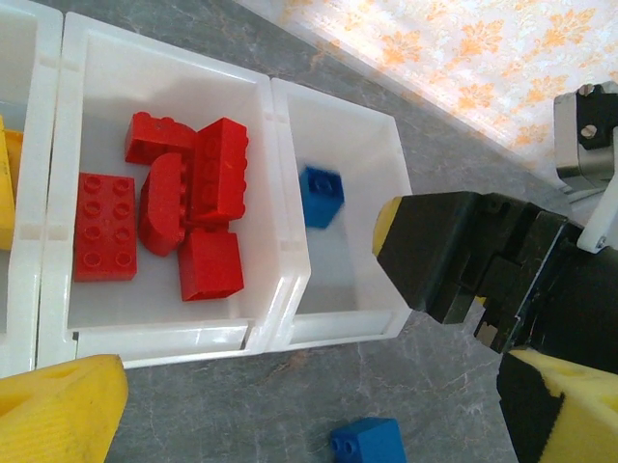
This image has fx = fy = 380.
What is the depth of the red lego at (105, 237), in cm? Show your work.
True size ≈ 6.4 cm
Endpoints: (105, 176), (105, 280)
Size in the image = 280 - 176 = 104 px
Depth = focal length × true size / size in the image = 380 × 6.4 / 104 = 23.4 cm
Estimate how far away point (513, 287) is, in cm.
14.8
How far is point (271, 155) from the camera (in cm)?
23.8
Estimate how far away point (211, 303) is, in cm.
26.2
